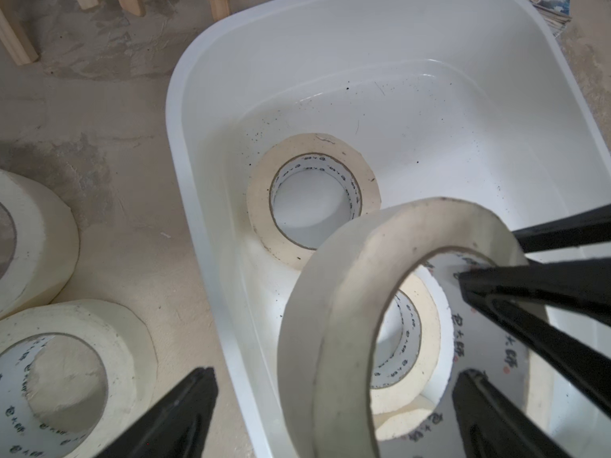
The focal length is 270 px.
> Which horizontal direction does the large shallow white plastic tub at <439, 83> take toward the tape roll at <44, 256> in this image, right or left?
left
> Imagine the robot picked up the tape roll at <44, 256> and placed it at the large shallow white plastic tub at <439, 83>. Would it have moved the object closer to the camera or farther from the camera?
farther
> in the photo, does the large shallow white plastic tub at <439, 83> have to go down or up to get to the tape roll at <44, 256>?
down
